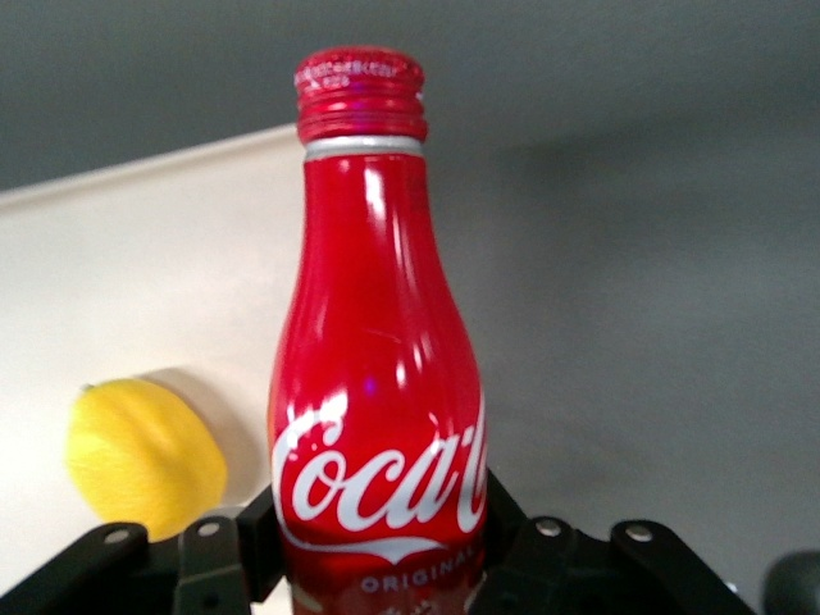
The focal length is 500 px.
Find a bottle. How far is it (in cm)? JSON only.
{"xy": [377, 438], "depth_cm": 9.7}
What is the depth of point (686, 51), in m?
0.214
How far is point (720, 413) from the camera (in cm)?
23.9
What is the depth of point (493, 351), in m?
0.241
